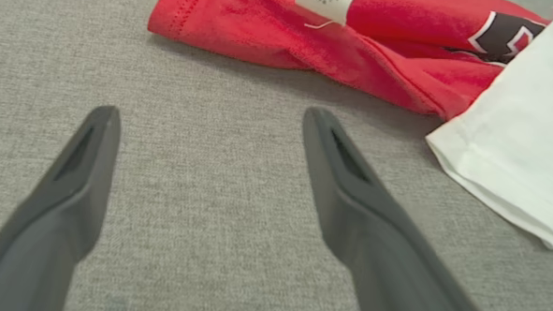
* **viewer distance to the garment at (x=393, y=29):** 9.9 inches.
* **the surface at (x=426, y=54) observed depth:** 10.4 inches.
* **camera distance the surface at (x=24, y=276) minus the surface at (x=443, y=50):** -8.0 inches.
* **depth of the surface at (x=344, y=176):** 3.5 inches.
